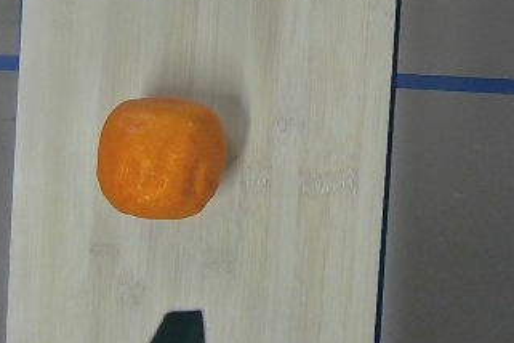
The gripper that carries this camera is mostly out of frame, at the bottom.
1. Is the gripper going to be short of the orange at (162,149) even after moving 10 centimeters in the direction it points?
Yes
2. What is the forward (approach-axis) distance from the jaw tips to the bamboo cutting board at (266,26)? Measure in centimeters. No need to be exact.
~33 centimeters
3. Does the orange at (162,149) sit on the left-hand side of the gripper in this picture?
Yes
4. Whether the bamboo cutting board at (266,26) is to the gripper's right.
No
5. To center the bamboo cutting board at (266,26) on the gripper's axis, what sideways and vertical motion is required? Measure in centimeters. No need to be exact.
8 centimeters to the left / 5 centimeters up
